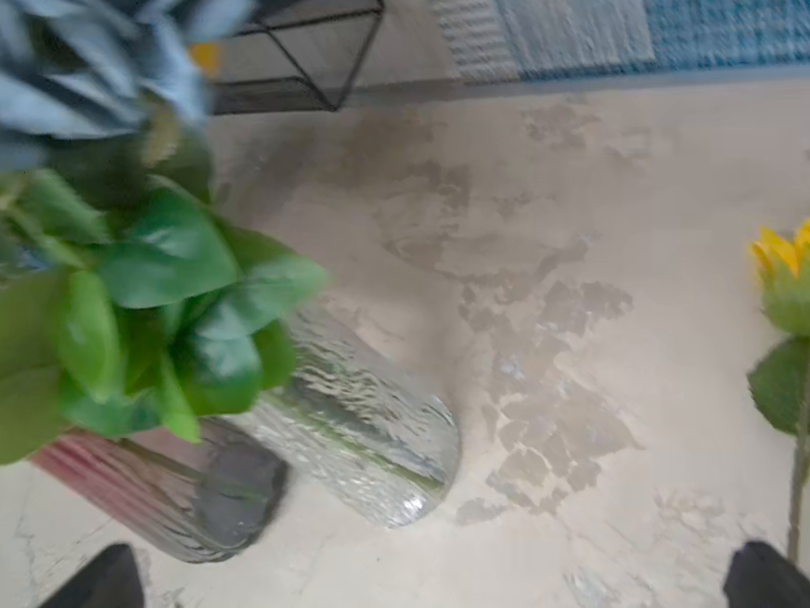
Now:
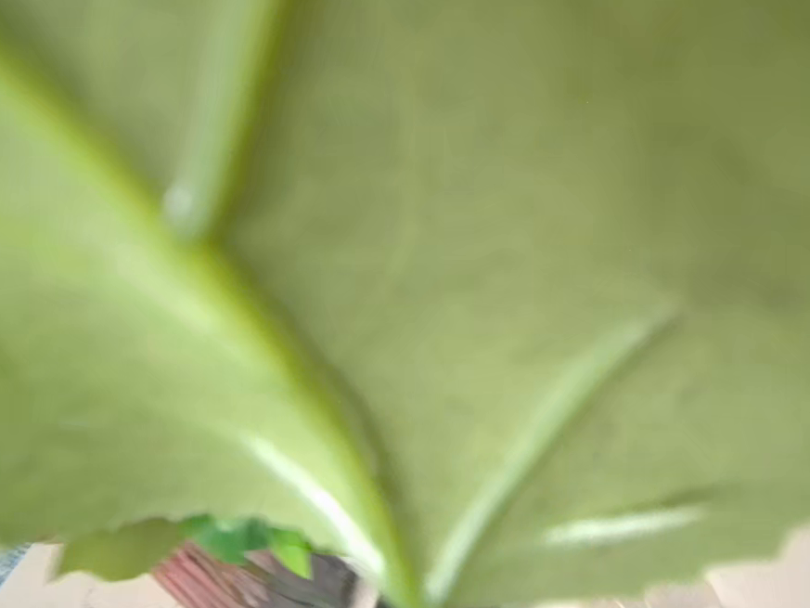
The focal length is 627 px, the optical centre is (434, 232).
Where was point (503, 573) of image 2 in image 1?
moved
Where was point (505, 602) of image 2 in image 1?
moved
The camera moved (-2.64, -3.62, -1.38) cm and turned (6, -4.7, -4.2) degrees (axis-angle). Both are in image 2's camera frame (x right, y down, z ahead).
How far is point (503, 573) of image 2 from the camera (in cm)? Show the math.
In image 1: it moved, so can't triangulate
Estimated depth ~ 6.5 cm
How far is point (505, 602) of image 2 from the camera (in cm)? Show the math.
In image 1: it moved, so can't triangulate
Estimated depth ~ 6.7 cm
